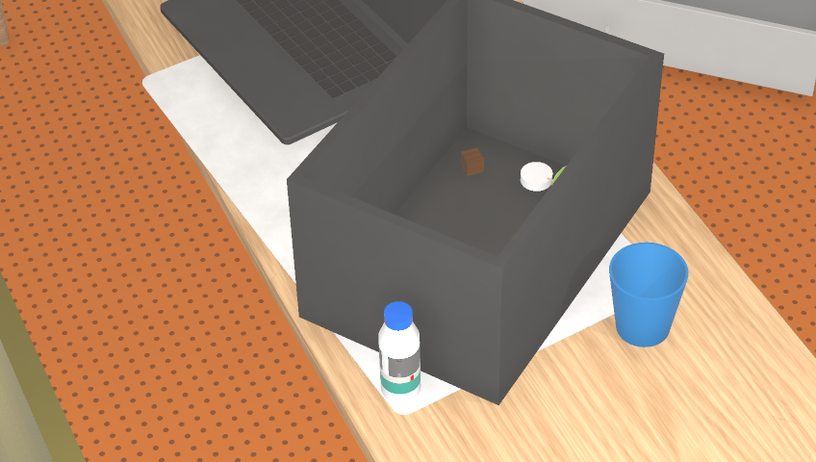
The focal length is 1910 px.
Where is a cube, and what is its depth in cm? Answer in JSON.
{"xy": [471, 162], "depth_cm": 231.3}
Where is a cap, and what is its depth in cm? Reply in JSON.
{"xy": [536, 176], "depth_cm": 230.7}
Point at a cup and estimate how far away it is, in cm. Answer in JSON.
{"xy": [647, 281], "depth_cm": 215.1}
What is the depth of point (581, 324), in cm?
216.1
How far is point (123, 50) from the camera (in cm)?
345.5
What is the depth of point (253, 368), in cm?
292.9
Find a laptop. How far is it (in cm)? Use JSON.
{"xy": [299, 52], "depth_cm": 247.9}
